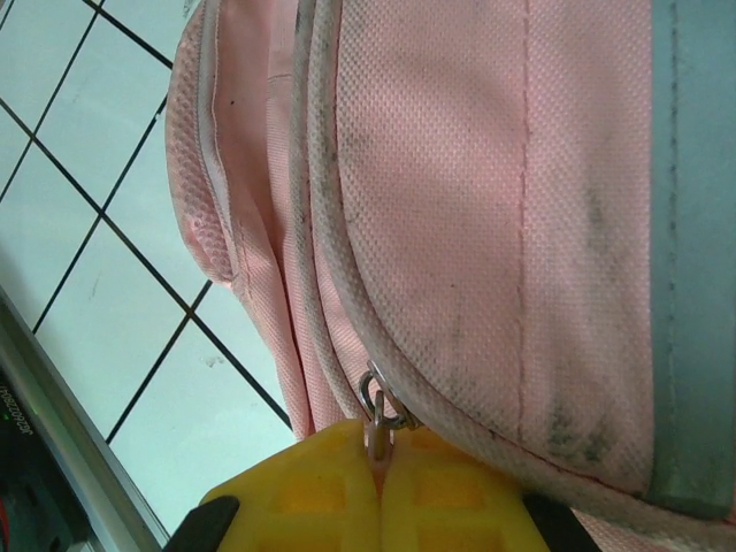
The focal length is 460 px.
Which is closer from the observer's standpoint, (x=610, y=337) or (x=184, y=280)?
(x=610, y=337)

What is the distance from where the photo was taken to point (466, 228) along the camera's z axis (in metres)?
0.07

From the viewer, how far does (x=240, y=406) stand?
22.8 centimetres

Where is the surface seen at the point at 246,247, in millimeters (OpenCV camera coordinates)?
(-36, -10, 137)

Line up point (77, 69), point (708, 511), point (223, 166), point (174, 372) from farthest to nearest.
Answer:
1. point (77, 69)
2. point (174, 372)
3. point (223, 166)
4. point (708, 511)

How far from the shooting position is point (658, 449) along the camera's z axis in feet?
0.21

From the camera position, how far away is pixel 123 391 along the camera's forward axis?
0.862 ft

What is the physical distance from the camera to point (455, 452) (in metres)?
0.08

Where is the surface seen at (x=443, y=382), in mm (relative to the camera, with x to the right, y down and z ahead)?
(11, 15, 67)

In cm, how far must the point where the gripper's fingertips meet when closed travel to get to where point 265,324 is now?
6.1

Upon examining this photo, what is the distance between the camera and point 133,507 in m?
0.25

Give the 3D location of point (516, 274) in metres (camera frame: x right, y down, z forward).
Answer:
(0.023, -0.001, 0.070)

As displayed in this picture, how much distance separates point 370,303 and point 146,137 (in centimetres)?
25.7

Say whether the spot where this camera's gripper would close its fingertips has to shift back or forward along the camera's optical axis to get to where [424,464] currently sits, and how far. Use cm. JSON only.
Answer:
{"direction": "back", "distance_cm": 2.1}

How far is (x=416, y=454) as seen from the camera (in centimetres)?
7.5

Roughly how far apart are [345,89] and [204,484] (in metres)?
0.22

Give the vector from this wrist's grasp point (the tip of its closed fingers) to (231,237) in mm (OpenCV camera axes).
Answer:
(-43, -48, 45)

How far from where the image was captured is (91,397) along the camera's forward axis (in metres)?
0.27

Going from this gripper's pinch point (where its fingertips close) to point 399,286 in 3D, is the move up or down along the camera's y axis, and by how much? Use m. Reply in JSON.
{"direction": "up", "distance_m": 0.033}

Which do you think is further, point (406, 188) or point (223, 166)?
point (223, 166)

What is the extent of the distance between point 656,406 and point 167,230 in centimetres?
25.4

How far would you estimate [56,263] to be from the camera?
0.30 metres

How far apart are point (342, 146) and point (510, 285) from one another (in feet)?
0.12

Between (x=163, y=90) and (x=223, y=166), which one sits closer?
(x=223, y=166)

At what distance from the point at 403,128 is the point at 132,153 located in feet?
0.84

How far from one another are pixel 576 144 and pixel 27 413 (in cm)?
35.7

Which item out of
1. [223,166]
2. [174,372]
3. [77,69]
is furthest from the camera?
[77,69]
